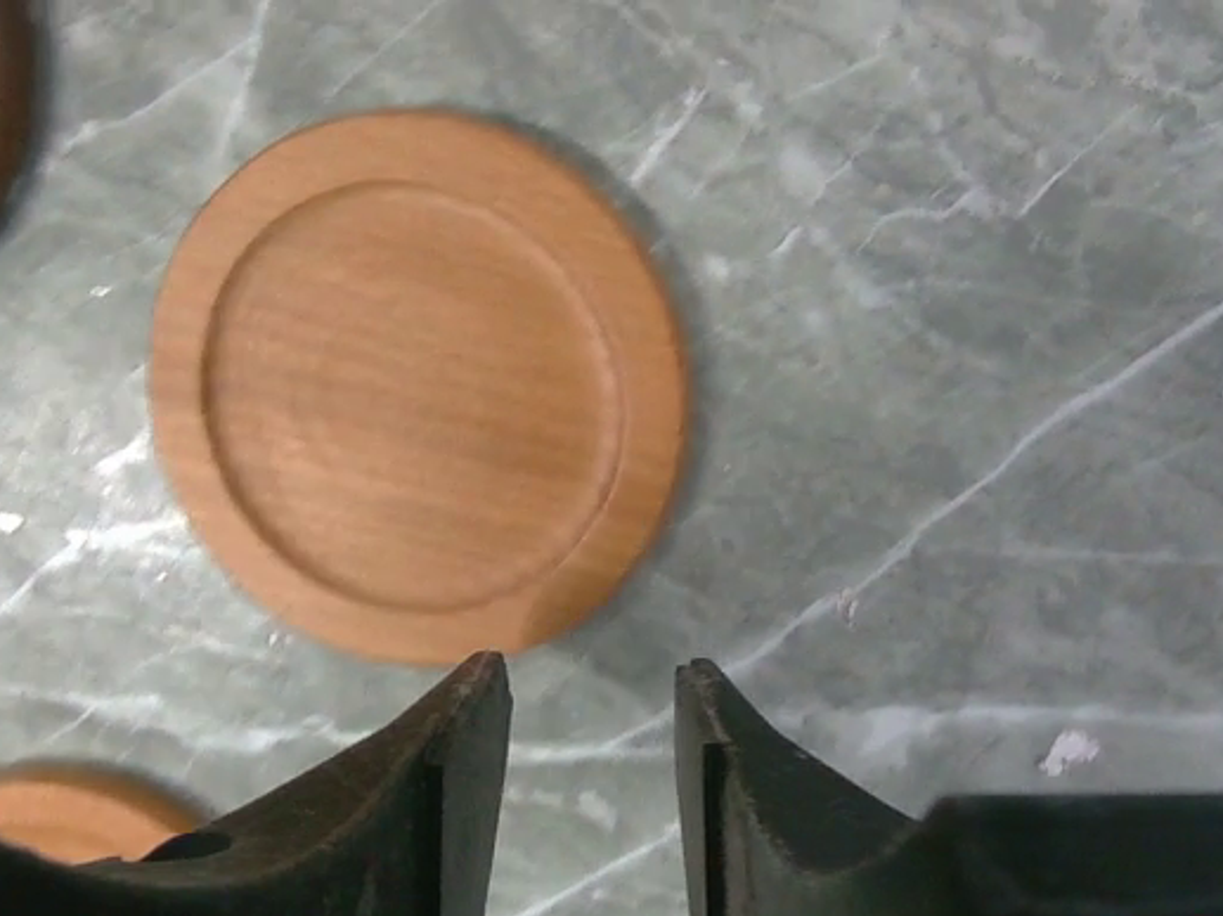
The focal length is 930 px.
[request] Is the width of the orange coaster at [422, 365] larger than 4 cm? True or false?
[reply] True.
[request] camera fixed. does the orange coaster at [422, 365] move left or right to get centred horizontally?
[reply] Right.
